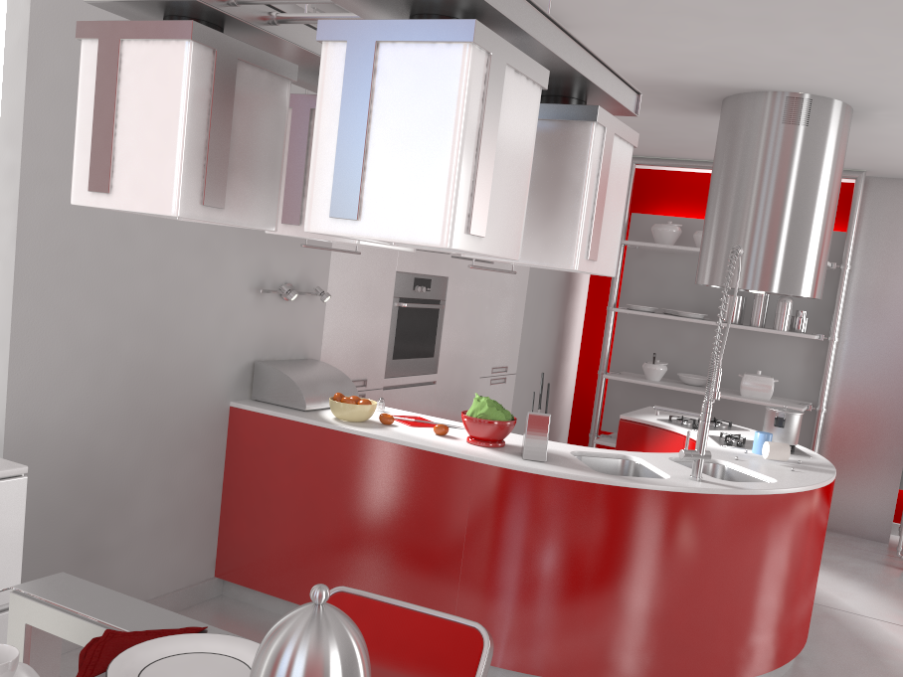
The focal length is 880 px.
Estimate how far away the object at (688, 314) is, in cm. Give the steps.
Opposite edges: (674, 311), (706, 315)
Actual size ≈ 24.1 cm
Size in the image = √((706 - 674)² + (315 - 311)²) = 32 px
Distance = focal length × actual size / size in the image = 880 × 24.1 / 32 = 662.8 cm
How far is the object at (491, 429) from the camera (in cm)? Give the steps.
Opposite edges: (461, 416), (515, 424)
Actual size ≈ 22.3 cm
Size in the image = √((515 - 461)² + (424 - 416)²) = 55 px
Distance = focal length × actual size / size in the image = 880 × 22.3 / 55 = 356.8 cm
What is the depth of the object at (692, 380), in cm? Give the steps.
Opposite edges: (677, 377), (707, 382)
Actual size ≈ 23.0 cm
Size in the image = √((707 - 677)² + (382 - 377)²) = 30 px
Distance = focal length × actual size / size in the image = 880 × 23.0 / 30 = 674.7 cm
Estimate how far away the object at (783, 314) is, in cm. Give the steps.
Opposite edges: (785, 297), (781, 331)
Actual size ≈ 24.5 cm
Size in the image = √((785 - 781)² + (331 - 297)²) = 34 px
Distance = focal length × actual size / size in the image = 880 × 24.5 / 34 = 634.1 cm
